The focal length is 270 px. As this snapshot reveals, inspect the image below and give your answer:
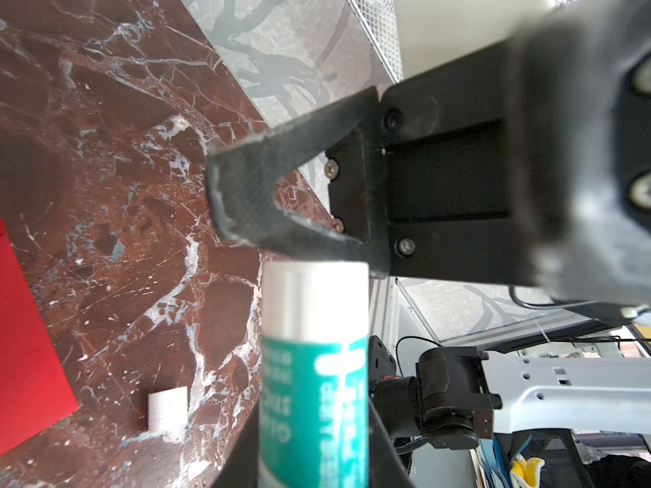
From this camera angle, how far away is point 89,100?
0.24 m

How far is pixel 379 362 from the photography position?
1.409ft

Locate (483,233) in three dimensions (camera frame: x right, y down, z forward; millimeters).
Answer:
(52, -3, 93)

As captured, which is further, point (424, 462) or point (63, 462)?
point (424, 462)

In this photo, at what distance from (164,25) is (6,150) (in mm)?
279

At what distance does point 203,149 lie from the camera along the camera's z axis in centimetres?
32.6

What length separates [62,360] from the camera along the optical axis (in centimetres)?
16.1

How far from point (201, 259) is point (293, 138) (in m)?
0.23

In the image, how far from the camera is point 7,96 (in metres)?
0.19

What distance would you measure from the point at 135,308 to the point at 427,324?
2.191ft

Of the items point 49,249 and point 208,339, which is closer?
point 49,249

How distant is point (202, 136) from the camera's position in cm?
33.2

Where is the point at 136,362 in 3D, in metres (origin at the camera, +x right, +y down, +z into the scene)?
(-0.136, 0.080, 0.191)

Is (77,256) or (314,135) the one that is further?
(77,256)

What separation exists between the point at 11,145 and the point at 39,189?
0.03 m

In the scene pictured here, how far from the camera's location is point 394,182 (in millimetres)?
111

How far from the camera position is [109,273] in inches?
7.80
